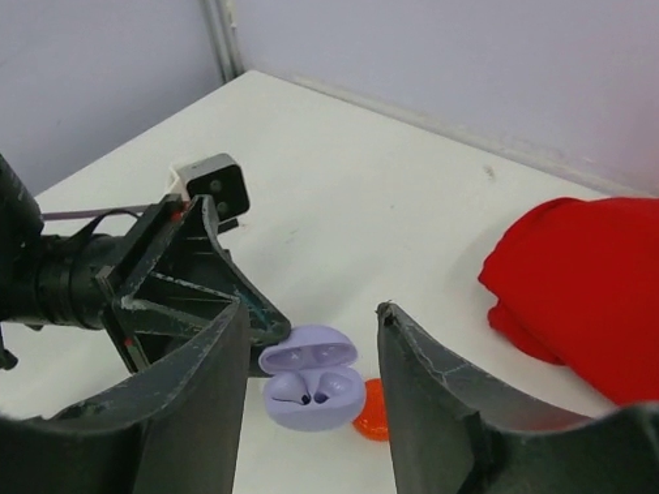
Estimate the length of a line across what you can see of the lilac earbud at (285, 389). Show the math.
True span ~ 1.9 cm
Opposite edges: (268, 389), (307, 389)
Span in pixels = 307 - 268 = 39 px
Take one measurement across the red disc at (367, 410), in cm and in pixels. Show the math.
True span ~ 4.3 cm
Opposite edges: (365, 382), (371, 439)
Span in pixels = sqrt((371 - 365)**2 + (439 - 382)**2) = 57 px
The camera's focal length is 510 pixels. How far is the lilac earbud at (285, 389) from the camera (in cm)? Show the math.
Distance from the camera = focal length * true span / span in pixels = 510 * 1.9 / 39 = 24.8 cm
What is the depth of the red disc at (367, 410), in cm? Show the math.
Distance from the camera = focal length * true span / span in pixels = 510 * 4.3 / 57 = 38.5 cm
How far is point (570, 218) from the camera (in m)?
0.45
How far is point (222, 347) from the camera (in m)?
0.11
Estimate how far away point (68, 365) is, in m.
0.47
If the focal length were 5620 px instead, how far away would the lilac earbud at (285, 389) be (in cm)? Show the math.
Distance from the camera = focal length * true span / span in pixels = 5620 * 1.9 / 39 = 273.8 cm
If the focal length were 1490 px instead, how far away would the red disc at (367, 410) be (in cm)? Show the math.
Distance from the camera = focal length * true span / span in pixels = 1490 * 4.3 / 57 = 112.4 cm
